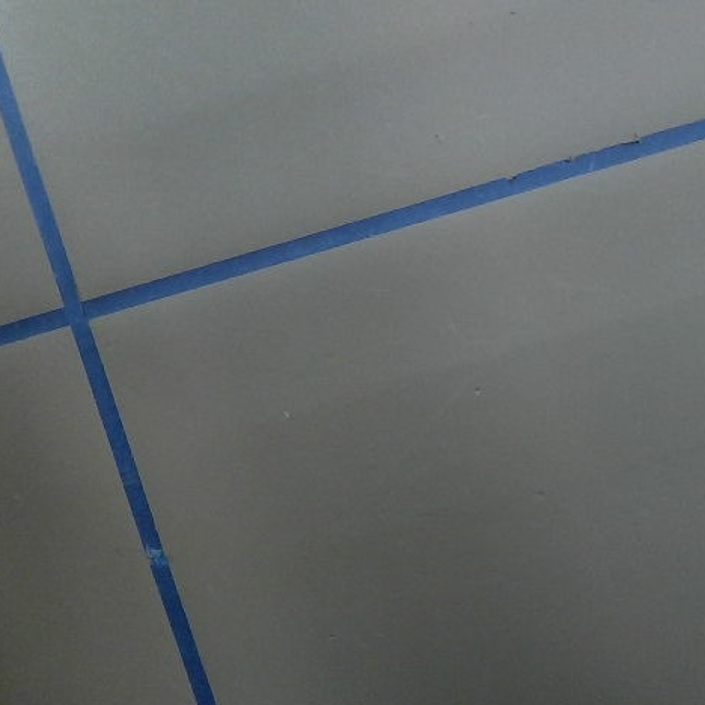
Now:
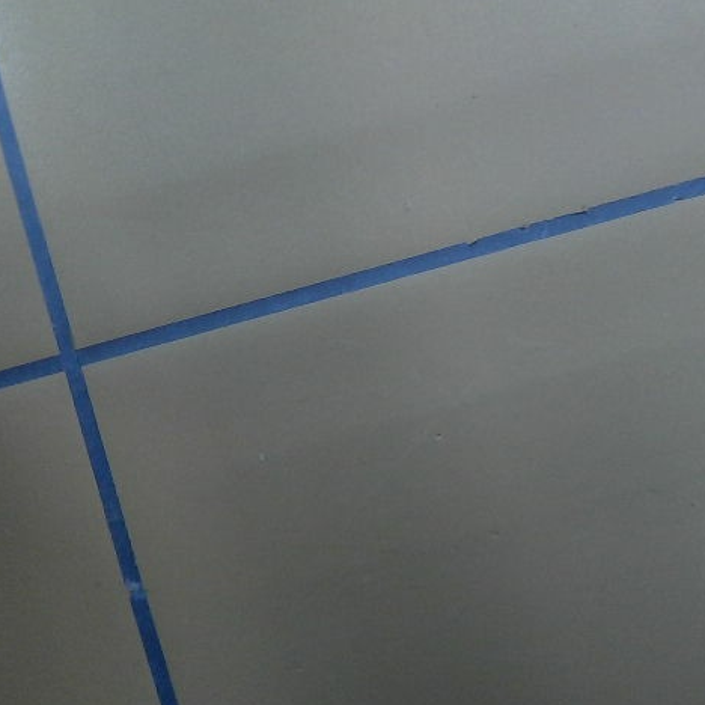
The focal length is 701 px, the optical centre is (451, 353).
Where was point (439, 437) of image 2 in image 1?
[477, 392]
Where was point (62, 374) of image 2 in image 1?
[68, 328]
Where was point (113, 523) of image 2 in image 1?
[129, 487]
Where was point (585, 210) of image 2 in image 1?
[637, 139]
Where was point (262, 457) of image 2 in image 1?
[287, 415]
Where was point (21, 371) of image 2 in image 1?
[24, 326]
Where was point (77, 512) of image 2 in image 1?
[90, 477]
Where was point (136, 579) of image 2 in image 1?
[156, 545]
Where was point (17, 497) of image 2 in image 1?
[25, 461]
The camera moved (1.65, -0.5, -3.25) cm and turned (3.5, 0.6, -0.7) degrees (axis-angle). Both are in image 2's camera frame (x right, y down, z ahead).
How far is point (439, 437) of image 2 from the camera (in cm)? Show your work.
Same point in image 1: (477, 392)
Lens distortion: small
Corrected for the turn = (477, 392) rotated by (-3.5, -0.6, 0.7) degrees = (469, 435)
Disparity in x = 469 − 439 = 30 px
Pixels from centre = 469 − 451 = 18 px
Depth = (focal length × move right − pixels from centre × move ahead) ÷ disparity = (701 × 1.65 − 18 × (-3.25)) ÷ 30 = (1156.65 − (-58.5)) ÷ 30 = 1215.15 ÷ 30 = 40.5 cm
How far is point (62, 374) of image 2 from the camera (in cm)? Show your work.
Same point in image 1: (68, 328)
Lens distortion: small
Corrected for the turn = (68, 328) rotated by (-3.5, -0.6, 0.7) degrees = (59, 366)
Disparity in y = 366 − 374 = -8 px, too small to triangulate
Depth ≈ 39.7 cm
